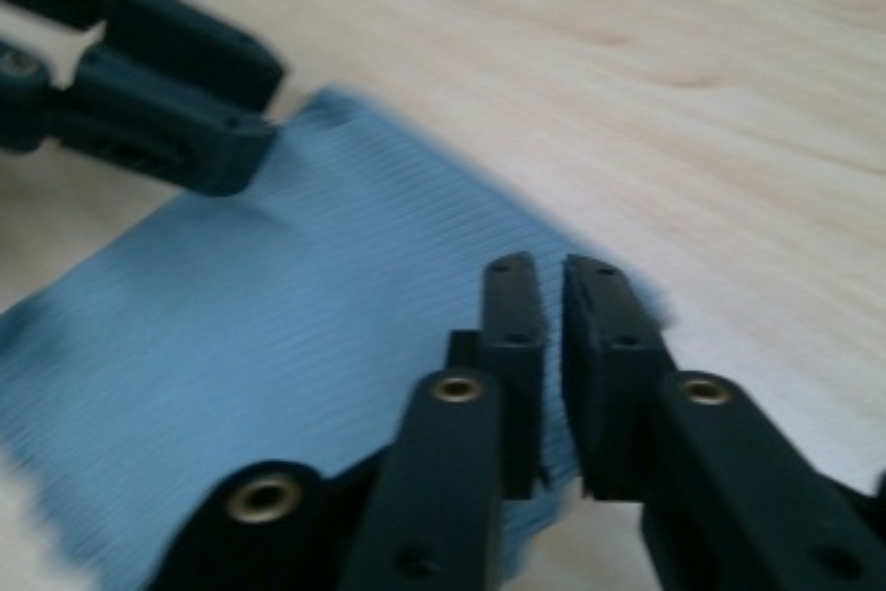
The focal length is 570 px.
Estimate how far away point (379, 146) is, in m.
0.161
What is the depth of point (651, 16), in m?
0.193
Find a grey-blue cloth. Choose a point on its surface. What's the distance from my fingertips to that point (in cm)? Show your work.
Where the fingertips would meet: at (546, 317), depth: about 11.2 cm
Grey-blue cloth: at (234, 343), depth: about 12.9 cm
Ahead = object depth - fingertip depth = 12.9 - 11.2 = 1.7 cm
Right of the fingertips: about -7.0 cm
Down from the fingertips: about 0.7 cm
Distance = sqrt(ahead^2 + right^2 + down^2) = sqrt(1.7^2 + (-7.0)^2 + 0.7^2) = 7.2 cm
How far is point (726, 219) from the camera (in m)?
0.149
